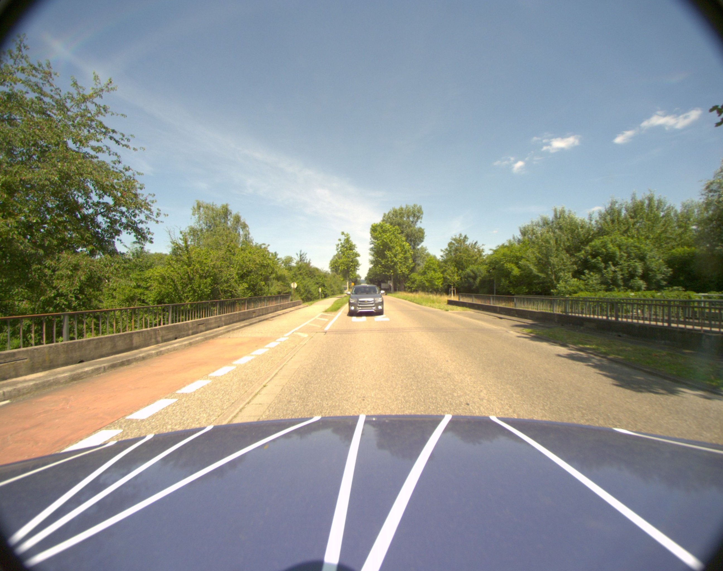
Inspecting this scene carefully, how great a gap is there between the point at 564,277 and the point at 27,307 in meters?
32.0

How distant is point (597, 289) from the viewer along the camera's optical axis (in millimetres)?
20726

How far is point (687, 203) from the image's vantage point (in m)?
26.9

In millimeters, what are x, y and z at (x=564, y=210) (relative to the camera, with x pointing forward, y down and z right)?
(28094, -8578, 22354)

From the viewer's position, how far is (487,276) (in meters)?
37.8

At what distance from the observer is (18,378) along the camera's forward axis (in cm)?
405

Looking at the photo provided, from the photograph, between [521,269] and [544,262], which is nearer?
[544,262]

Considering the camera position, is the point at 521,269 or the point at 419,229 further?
the point at 419,229

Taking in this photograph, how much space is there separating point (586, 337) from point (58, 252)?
16791mm

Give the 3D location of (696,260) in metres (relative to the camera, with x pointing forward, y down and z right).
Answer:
(19.62, -2.16, 25.82)

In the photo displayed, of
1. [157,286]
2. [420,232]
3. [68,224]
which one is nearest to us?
[68,224]

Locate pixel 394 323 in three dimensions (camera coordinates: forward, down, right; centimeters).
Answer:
(1072, 150, 132)

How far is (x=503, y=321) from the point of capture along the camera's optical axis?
1167cm

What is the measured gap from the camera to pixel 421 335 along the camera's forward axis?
824cm

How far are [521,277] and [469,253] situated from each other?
27.3m

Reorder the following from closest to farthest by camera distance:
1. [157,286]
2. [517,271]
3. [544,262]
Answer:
[157,286] → [544,262] → [517,271]

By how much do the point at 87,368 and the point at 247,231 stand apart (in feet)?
101

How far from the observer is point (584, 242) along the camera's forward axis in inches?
961

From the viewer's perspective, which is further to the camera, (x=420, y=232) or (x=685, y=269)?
(x=420, y=232)

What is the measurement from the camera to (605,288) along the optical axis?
20.6 meters

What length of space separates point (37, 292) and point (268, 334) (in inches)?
238

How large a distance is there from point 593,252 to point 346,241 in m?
31.2

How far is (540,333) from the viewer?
8721 mm
